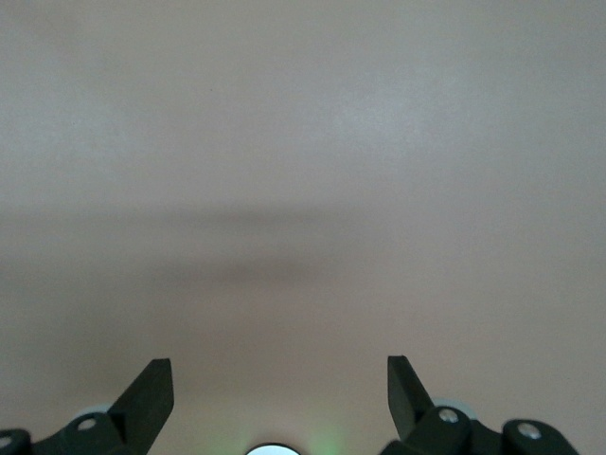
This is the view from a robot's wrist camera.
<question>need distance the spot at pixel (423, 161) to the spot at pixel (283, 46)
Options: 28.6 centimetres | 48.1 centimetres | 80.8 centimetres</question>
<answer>28.6 centimetres</answer>
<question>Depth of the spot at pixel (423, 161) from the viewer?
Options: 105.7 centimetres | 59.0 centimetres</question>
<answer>59.0 centimetres</answer>
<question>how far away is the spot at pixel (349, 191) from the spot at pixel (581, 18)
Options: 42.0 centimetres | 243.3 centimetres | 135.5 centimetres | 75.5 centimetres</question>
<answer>42.0 centimetres</answer>
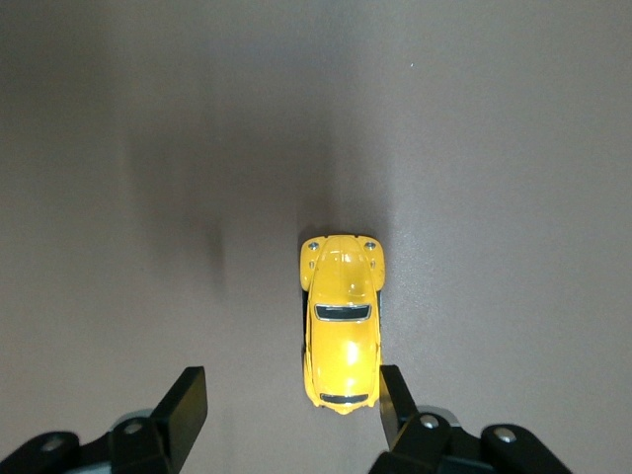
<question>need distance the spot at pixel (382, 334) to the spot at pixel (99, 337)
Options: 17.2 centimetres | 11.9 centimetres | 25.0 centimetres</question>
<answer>17.2 centimetres</answer>
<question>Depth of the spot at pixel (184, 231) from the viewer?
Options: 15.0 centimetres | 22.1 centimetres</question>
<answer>22.1 centimetres</answer>
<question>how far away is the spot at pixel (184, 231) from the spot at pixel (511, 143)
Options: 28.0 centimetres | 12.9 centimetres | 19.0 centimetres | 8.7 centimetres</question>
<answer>19.0 centimetres</answer>
